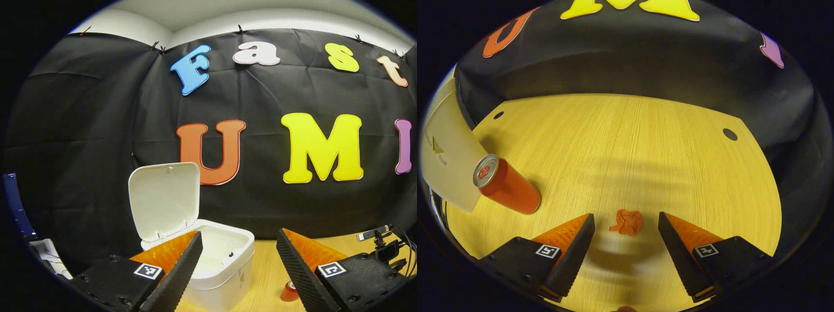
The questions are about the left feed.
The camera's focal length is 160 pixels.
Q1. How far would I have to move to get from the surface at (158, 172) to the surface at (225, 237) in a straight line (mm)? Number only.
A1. 249

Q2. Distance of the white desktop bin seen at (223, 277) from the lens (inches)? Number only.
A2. 7.2

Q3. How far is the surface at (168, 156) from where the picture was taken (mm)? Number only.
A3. 699

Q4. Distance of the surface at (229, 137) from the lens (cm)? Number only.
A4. 60.1

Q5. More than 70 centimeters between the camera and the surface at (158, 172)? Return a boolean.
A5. False

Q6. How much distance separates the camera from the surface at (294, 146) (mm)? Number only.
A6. 496

